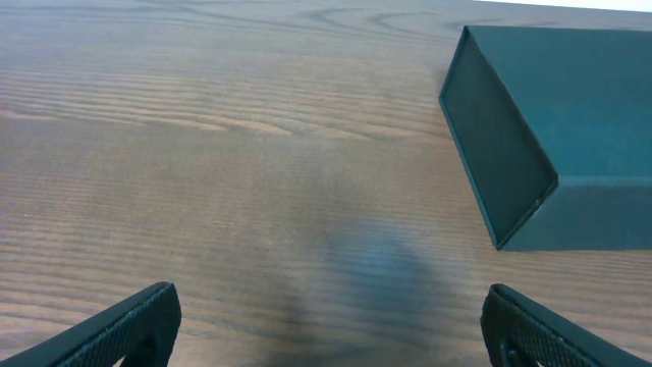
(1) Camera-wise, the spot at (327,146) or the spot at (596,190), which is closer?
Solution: the spot at (596,190)
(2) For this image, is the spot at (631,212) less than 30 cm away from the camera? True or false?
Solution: true
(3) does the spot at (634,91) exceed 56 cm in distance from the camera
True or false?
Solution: false
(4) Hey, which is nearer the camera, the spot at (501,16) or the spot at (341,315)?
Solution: the spot at (341,315)
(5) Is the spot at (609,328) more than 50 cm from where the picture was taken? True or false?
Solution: false
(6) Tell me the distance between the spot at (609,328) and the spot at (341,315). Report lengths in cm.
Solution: 17.5 cm
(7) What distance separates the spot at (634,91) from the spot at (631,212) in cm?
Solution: 9.6 cm
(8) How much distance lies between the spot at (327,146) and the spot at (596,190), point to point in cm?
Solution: 19.8 cm
